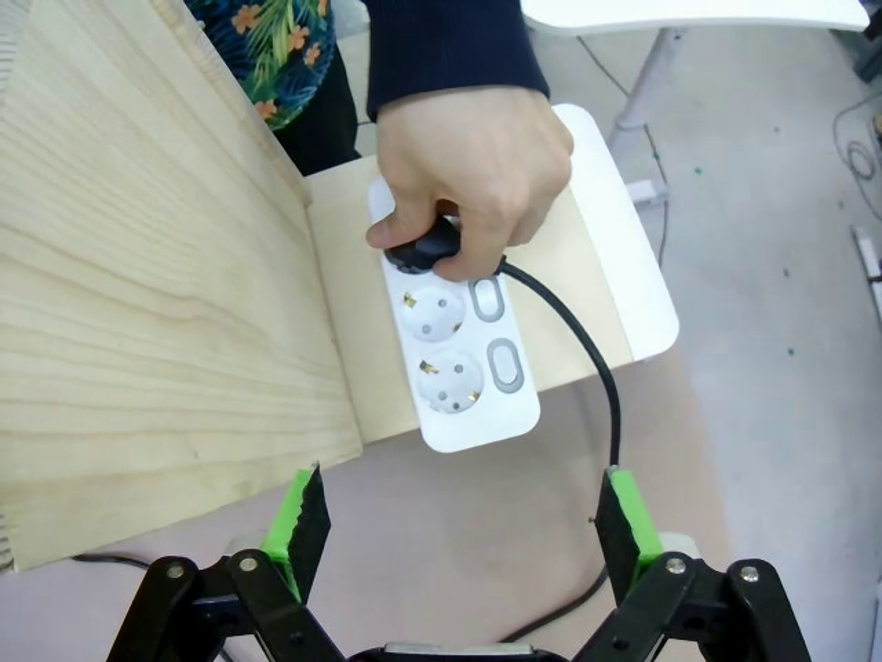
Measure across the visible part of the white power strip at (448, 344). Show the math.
Actual size ≈ 6.8 cm
Opposite edges: (403, 356), (517, 328)
Size in pixels = √((517 − 403)² + (356 − 328)²) = 117 px
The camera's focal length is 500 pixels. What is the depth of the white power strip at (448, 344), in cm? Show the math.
Distance = focal length × actual size ÷ size in pixels = 500 × 6.8 ÷ 117 = 29.1 cm
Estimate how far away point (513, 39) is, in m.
0.196
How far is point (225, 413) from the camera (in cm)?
14.5
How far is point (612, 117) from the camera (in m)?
1.402
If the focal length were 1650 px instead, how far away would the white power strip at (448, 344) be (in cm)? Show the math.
Distance = focal length × actual size ÷ size in pixels = 1650 × 6.8 ÷ 117 = 95.9 cm
